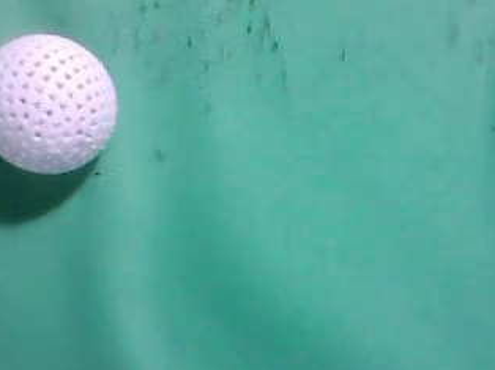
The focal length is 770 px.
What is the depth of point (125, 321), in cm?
24.3
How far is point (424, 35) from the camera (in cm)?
25.3
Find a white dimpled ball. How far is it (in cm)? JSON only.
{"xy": [44, 101], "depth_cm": 21.6}
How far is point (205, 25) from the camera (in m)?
0.256
